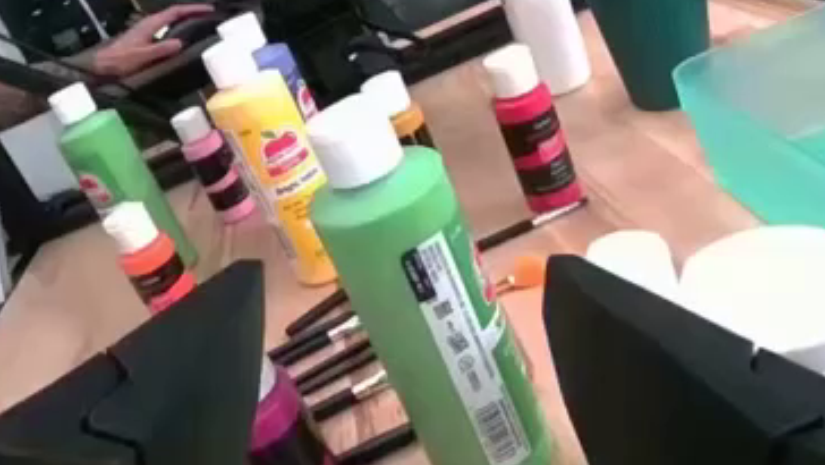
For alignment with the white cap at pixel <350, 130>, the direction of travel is left.
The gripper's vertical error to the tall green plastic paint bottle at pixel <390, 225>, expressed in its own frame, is 4.5 centimeters down.
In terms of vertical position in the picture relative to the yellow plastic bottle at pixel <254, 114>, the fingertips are further down.
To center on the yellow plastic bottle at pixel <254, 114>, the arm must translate left.
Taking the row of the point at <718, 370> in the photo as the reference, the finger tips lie above it.
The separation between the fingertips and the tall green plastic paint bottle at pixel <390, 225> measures 12.0 centimeters.
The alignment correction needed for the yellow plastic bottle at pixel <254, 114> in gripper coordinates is 6.6 centimeters left and 7.2 centimeters down.
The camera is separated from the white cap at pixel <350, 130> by 22.9 centimeters.
